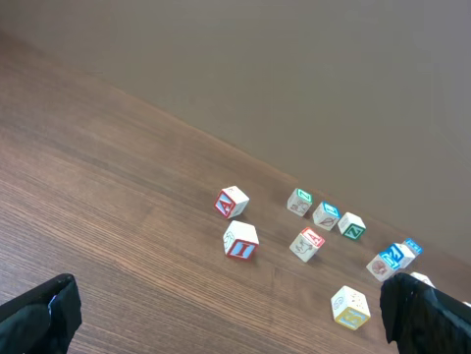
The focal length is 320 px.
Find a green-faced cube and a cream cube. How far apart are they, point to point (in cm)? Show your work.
Green-faced cube: pixel (351, 226), depth ≈ 52.5 cm
Cream cube: pixel (349, 306), depth ≈ 34.5 cm
Offset across the image ≈ 8.9 cm
Depth offset = 52.5 - 34.5 = 18.0 cm
Total distance = sqrt(offset across the image^2 + depth offset^2) = sqrt(8.9^2 + 18.0^2) = 20.1 cm
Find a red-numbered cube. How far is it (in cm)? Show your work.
Location: (232, 201)
Edge pixels: (221, 213), (240, 191)
Span in the image = sqrt((240 - 221)^2 + (213 - 191)^2) = 29 px
Physical span ≈ 3.9 cm
Depth = focal length * physical span / span in the image = 320 * 3.9 / 29 = 43.0 cm
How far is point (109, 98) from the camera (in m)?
0.553
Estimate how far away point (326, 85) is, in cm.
55.7
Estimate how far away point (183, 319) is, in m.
0.273
